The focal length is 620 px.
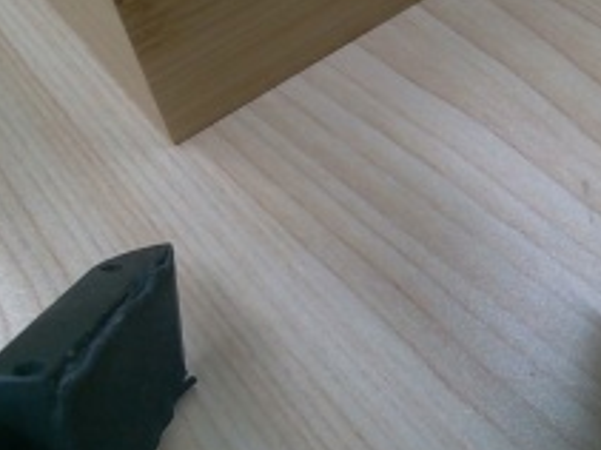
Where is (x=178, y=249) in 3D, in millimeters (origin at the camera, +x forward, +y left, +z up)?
(115, 22, -4)

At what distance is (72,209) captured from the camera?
122 mm

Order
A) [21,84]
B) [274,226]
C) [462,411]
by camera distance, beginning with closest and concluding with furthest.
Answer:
1. [462,411]
2. [274,226]
3. [21,84]

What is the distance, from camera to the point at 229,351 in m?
0.104

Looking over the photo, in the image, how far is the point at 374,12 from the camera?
13.6 centimetres

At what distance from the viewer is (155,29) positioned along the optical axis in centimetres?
10.5

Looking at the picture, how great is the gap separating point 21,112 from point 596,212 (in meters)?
0.118

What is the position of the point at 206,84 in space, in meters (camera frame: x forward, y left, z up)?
(0.120, 0.017, 0.027)

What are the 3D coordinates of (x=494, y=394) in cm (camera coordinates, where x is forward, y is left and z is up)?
(9.6, -3.1, -2.7)

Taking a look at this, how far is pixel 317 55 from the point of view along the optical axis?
0.134 metres

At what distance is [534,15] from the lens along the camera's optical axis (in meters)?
0.138

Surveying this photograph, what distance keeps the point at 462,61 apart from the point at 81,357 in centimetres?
10.2

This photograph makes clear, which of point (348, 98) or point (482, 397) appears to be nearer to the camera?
point (482, 397)

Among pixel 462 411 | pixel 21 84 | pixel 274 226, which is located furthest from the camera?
pixel 21 84

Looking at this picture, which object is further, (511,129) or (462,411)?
(511,129)

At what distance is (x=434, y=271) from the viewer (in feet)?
0.355

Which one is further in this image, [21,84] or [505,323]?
[21,84]

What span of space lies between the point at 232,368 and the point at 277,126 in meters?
0.051

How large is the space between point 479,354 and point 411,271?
1.9 cm

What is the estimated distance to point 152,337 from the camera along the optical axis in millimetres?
79

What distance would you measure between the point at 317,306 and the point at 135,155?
0.162 ft

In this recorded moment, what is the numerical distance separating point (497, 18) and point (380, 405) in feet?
0.303

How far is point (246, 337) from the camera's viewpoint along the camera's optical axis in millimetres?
105
